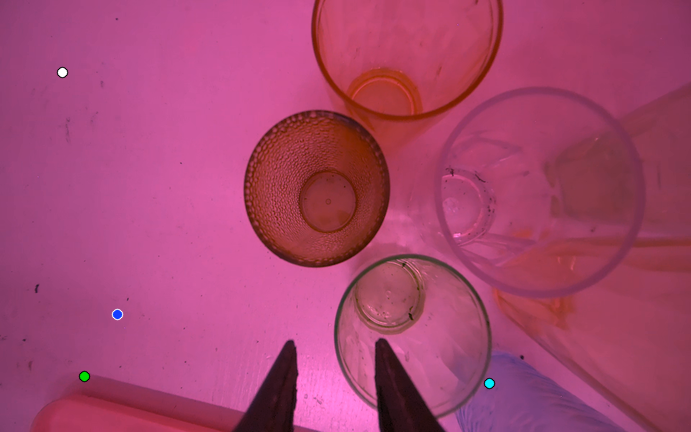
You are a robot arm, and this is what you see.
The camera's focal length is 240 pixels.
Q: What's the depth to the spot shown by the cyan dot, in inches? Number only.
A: 6
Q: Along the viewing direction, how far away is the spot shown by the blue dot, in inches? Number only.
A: 8
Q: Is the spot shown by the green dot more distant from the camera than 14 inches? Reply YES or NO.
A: NO
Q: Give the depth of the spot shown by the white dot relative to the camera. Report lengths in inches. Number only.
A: 9
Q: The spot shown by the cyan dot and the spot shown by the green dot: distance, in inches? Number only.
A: 13
